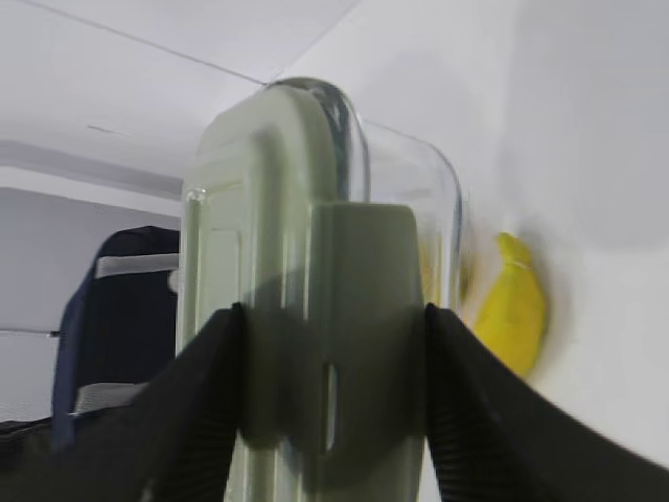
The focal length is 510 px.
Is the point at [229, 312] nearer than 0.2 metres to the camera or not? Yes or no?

yes

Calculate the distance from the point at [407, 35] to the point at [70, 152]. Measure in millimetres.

992 millimetres

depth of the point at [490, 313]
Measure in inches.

11.6 inches

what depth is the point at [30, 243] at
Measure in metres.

1.315 metres

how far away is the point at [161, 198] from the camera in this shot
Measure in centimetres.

139.2 centimetres

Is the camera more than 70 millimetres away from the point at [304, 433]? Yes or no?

yes

